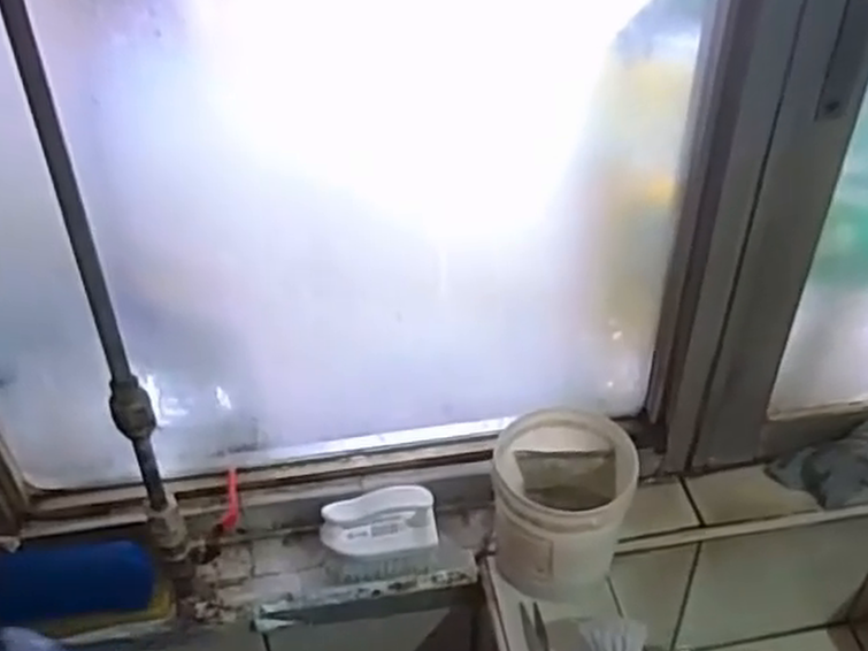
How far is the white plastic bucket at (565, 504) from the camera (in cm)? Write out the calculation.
Opposite edges: (561, 409), (561, 601)
Real span ≈ 16.4 cm
Span in the image = 601 - 409 = 192 px
Focal length ≈ 910 px
Distance = focal length * real span / span in the image = 910 * 16.4 / 192 = 77.7 cm
